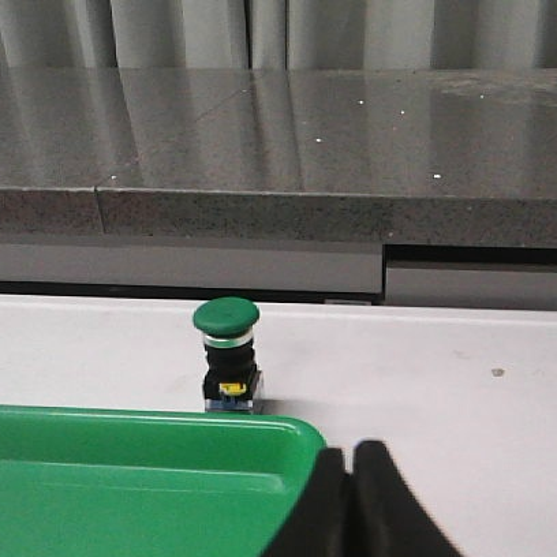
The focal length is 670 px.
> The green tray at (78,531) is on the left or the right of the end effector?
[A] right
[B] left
B
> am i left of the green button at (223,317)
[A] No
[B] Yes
A
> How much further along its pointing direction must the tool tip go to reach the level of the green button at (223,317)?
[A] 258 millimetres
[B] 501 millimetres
A
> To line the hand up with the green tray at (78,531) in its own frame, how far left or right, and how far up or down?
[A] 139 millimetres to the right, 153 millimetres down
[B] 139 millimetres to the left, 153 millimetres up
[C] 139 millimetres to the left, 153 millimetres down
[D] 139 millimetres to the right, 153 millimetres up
C
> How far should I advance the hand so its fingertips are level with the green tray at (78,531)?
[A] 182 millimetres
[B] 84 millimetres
A
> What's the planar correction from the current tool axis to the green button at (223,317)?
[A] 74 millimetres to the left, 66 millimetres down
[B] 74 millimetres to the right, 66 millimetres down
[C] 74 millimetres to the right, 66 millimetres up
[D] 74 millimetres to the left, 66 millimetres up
A
